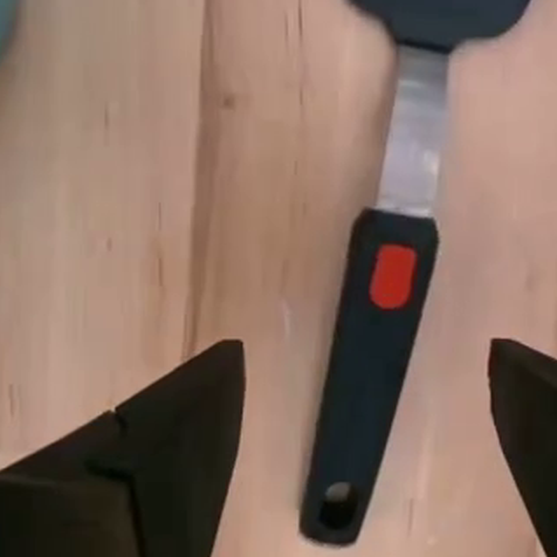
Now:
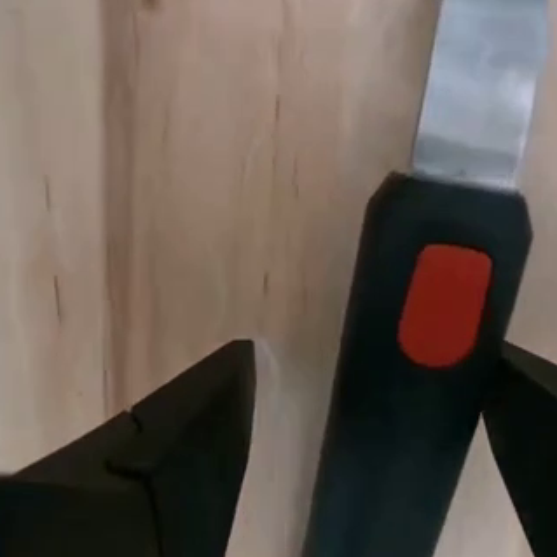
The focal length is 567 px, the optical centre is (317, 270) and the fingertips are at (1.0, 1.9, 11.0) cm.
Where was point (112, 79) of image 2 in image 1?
[203, 145]
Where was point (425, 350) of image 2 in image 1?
[384, 299]
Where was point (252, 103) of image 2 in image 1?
[281, 165]
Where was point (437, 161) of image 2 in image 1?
[389, 200]
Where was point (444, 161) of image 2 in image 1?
[393, 200]
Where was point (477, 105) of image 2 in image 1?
[408, 171]
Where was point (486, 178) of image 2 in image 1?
[414, 210]
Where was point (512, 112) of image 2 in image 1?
[427, 175]
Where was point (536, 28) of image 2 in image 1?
[441, 128]
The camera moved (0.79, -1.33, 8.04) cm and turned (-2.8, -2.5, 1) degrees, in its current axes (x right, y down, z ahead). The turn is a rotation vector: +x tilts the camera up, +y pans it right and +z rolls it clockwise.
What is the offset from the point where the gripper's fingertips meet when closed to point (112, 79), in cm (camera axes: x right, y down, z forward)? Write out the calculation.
In image 1: (203, 145)
Lens distortion: small
Corrected for the turn = (203, 145) rotated by (2.8, 2.5, -1) degrees = (225, 119)
Disparity in x = 225 - 112 = 113 px
Pixels from centre = 225 - 317 = -92 px
Depth = (focal length * move right - pixels from centre * move ahead) / disparity = (567 * 0.79 - (-92) * 8.04) / 113 = (447.93 - (-739.68)) / 113 = 1187.61 / 113 = 10.5 cm
Right of the camera = (x - centre x) * depth / focal length = (112 - 317) * 10.5 / 567 = -3.8 cm
Down from the camera = (y - centre y) * depth / focal length = (79 - 270) * 10.5 / 567 = -3.5 cm
From the fingertips = (right, down, depth) - fingertips = (-3.8, -3.5, 10.5) - (1.0, 1.9, 11.0) = (-4.8, -5.4, -0.5) cm
Between the fingers? no
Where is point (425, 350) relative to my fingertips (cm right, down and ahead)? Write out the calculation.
In image 1: (384, 299)
Lens distortion: small
Corrected for the turn = (384, 299) rotated by (2.8, 2.5, -1) degrees = (409, 270)
Disparity in y = 270 - 350 = -80 px
Pixels from centre = 270 - 270 = 0 px
Depth = (focal length * move down - pixels from centre * move ahead) / disparity = (567 * (-1.33) - 0 * 8.04) / (-80) = (-754.11 - 0) / (-80) = -754.11 / (-80) = 9.4 cm
Right of the camera = (x - centre x) * depth / focal length = (425 - 317) * 9.4 / 567 = 1.8 cm
Down from the camera = (y - centre y) * depth / focal length = (350 - 270) * 9.4 / 567 = 1.3 cm
From the fingertips = (right, down, depth) - fingertips = (1.8, 1.3, 9.4) - (1.0, 1.9, 11.0) = (0.8, -0.6, -1.6) cm
Between the fingers? maybe
